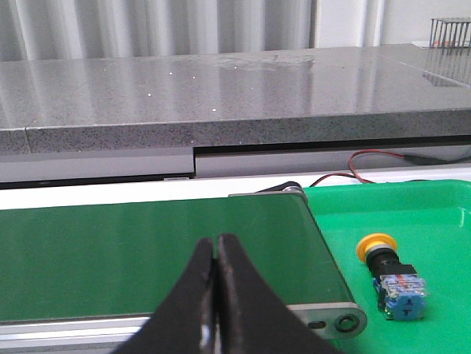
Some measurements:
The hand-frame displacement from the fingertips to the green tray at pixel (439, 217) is 25.7 centimetres to the right, 15.3 centimetres down and 31.0 centimetres forward.
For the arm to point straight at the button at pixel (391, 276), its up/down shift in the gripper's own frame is 13.6 centimetres down.
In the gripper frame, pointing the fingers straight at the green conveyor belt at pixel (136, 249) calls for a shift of 6.6 centimetres to the left and 11.0 centimetres down.
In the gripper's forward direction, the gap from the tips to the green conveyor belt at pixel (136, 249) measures 17.6 centimetres.
